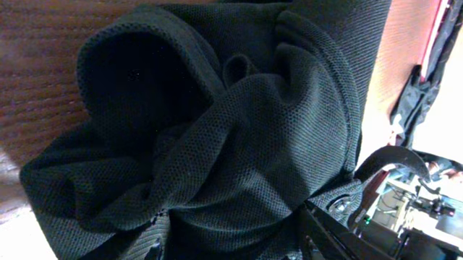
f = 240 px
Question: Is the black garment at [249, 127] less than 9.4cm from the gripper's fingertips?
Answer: yes

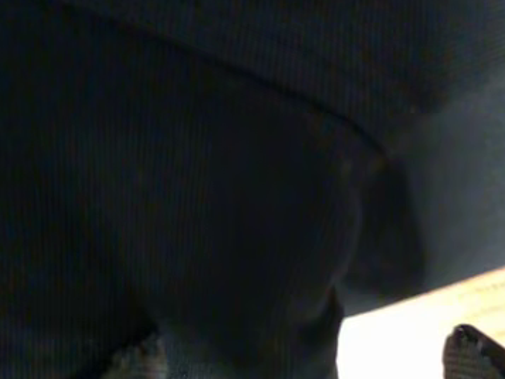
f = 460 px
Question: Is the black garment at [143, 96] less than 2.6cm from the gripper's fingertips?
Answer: no

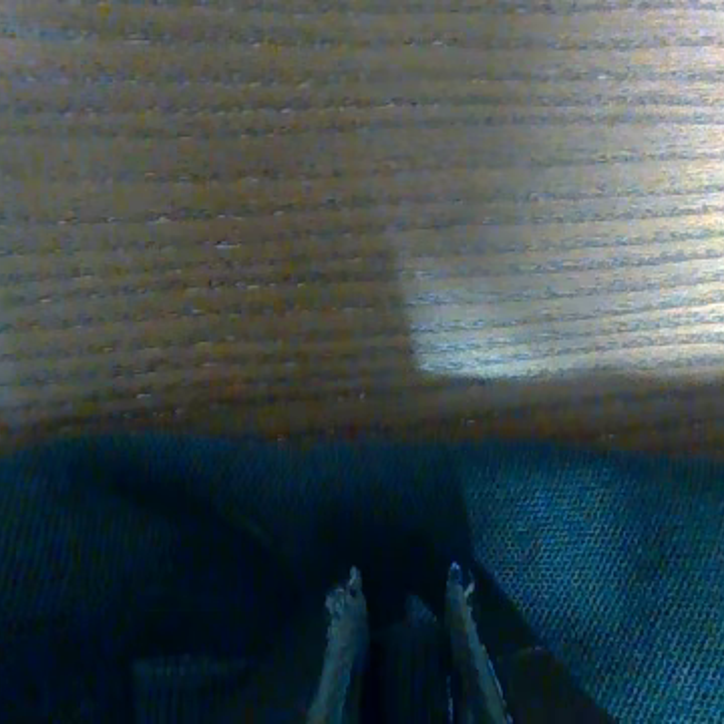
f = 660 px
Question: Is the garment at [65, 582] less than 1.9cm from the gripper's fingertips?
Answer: no

